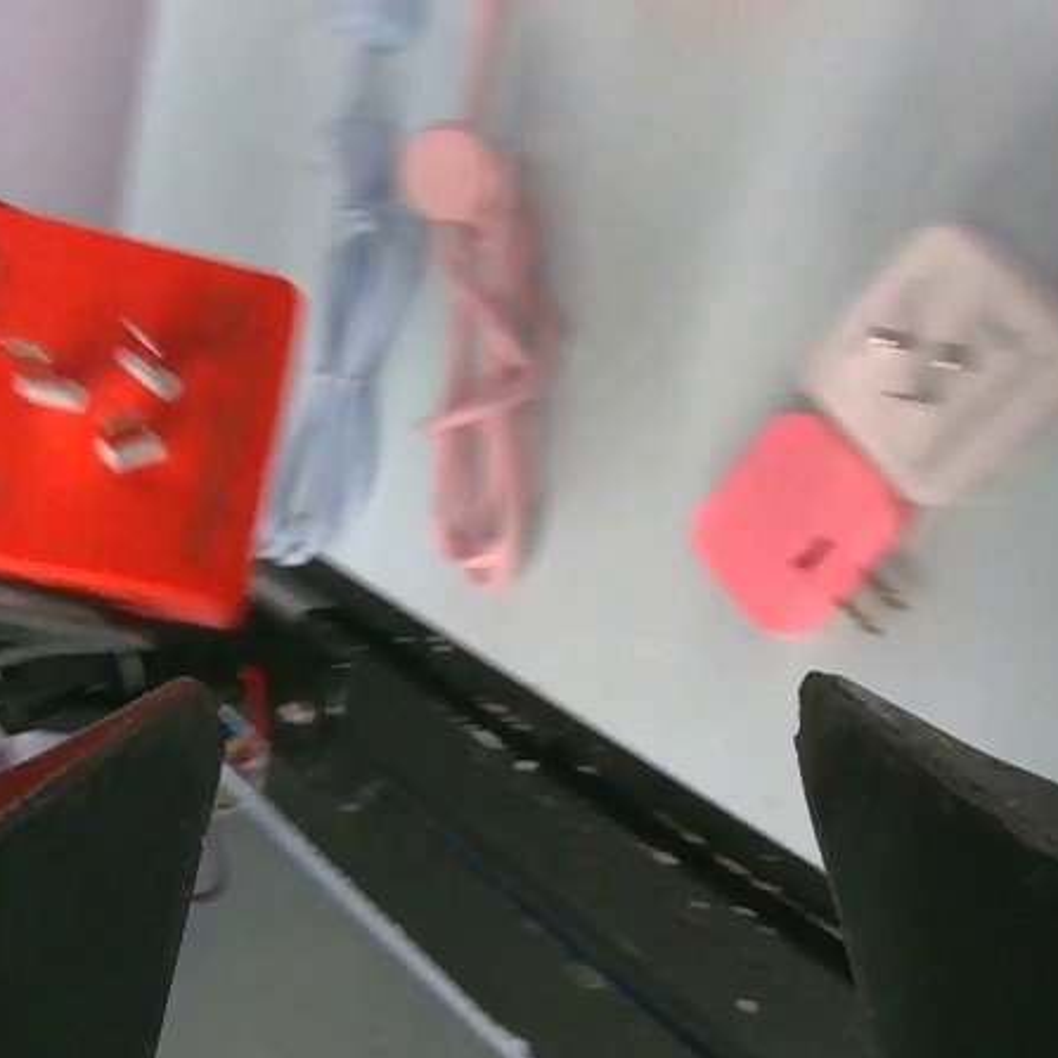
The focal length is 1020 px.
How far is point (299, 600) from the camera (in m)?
0.554
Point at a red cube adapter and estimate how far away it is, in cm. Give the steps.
Pixel: (65, 474)
Endpoints: (46, 583), (131, 241)
Span in pixels = sqrt((131 - 46)^2 + (583 - 241)^2) = 352 px
Physical span: about 6.1 cm
Depth = focal length * physical span / span in pixels = 1020 * 6.1 / 352 = 17.7 cm
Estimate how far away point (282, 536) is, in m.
0.517
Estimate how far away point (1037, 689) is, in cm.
29.8
